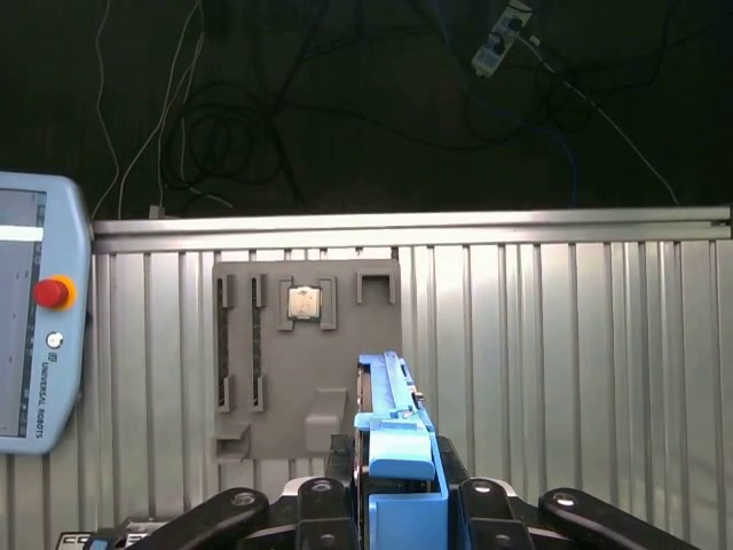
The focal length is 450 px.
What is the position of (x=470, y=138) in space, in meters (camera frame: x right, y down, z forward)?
(0.306, -0.423, 1.338)

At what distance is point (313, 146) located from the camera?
1.33 metres

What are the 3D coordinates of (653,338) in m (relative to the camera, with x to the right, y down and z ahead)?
(0.322, 0.064, 0.503)

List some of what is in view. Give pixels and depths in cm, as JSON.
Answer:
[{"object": "small processor chip", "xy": [304, 301], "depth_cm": 48.3}, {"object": "grey fixture plate", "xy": [269, 400], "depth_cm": 49.3}, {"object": "disk", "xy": [388, 395], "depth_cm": 17.7}, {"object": "teach pendant", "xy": [34, 332], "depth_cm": 47.0}]

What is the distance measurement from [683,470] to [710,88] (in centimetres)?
133.7

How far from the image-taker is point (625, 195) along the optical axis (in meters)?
1.35

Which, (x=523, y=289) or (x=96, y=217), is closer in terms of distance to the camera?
(x=523, y=289)

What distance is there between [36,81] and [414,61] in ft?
3.72

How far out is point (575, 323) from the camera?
50.3 centimetres

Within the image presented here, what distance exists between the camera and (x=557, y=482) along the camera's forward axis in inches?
19.63

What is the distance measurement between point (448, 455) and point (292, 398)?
37.9 cm

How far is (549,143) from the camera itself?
1.34 meters

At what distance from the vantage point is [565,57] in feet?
4.39

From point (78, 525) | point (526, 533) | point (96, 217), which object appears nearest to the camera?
point (526, 533)

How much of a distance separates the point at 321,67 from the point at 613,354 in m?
1.17

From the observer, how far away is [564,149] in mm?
1344

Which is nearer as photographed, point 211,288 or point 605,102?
point 211,288

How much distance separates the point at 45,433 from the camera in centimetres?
46.8
